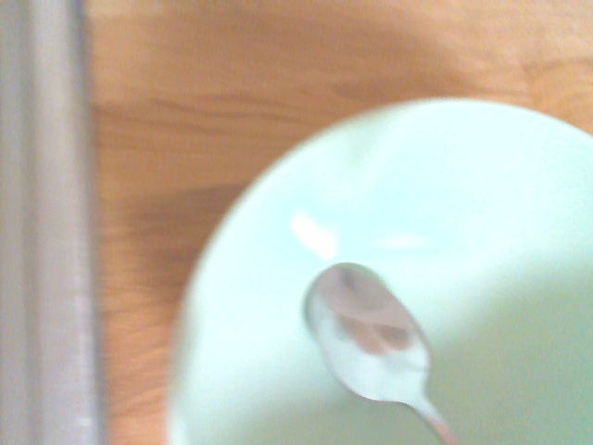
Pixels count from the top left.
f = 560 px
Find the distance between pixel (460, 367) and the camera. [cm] The depth of pixel (460, 367) is 28.6 cm.
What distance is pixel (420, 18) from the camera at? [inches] Looking through the camera, pixel (420, 18) is about 13.0 in away.
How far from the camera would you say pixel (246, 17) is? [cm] Pixel (246, 17) has a depth from the camera of 31.2 cm.
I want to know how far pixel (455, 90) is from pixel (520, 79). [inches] The vector from pixel (455, 90) to pixel (520, 79) has a length of 1.7 in.
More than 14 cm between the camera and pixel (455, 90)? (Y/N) Y
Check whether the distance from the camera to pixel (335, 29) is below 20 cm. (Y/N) N
